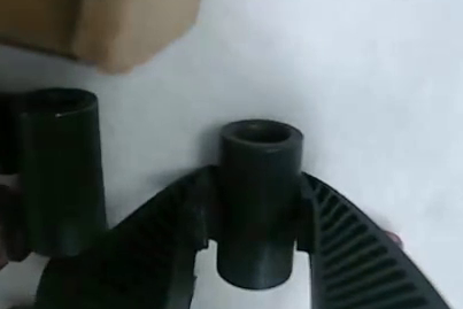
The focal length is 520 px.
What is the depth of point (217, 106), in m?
0.133
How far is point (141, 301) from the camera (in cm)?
9.0
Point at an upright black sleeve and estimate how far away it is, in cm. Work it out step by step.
Position in the image: (259, 233)
Edges: (248, 288), (268, 119)
Span in the image = √((268 − 248)² + (288 − 119)²) = 170 px
True span ≈ 4.3 cm
Distance from the camera = focal length × true span / span in the image = 520 × 4.3 / 170 = 13.2 cm
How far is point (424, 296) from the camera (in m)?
0.091
